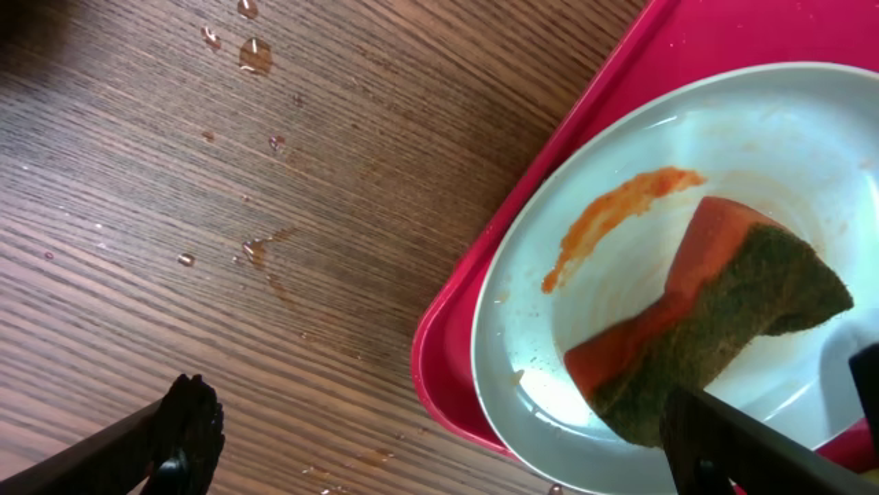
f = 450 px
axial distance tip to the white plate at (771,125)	3.3 in.
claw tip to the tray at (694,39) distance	5.5 in.
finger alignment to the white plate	Right: 4.5 in / up: 1.7 in.
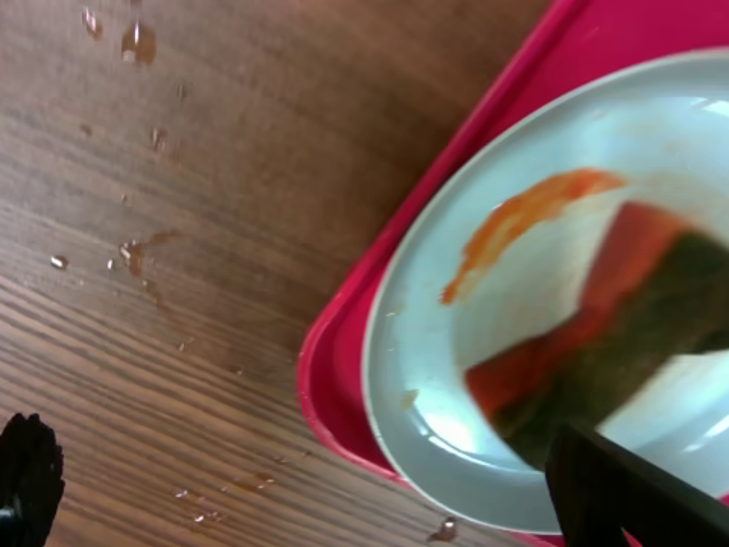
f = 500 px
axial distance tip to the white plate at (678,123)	3.4 in.
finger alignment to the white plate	Right: 4.6 in / up: 1.9 in.
